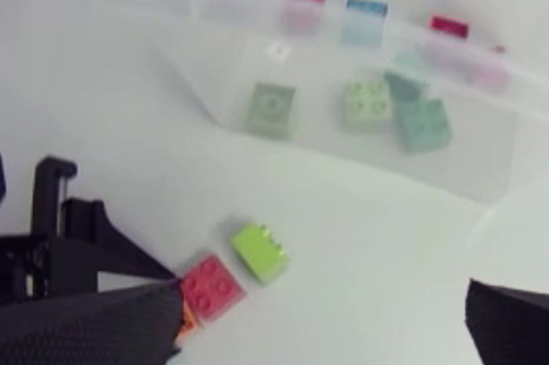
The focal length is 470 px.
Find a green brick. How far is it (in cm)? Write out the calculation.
Location: (260, 251)
Opposite edges: (243, 229), (278, 274)
Size in pixels = sqrt((278 - 243)^2 + (274 - 229)^2) = 57 px
Physical size ≈ 3.5 cm
Depth = focal length * physical size / size in pixels = 470 * 3.5 / 57 = 28.9 cm
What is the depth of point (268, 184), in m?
0.326
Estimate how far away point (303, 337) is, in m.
0.288
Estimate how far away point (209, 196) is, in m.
0.322
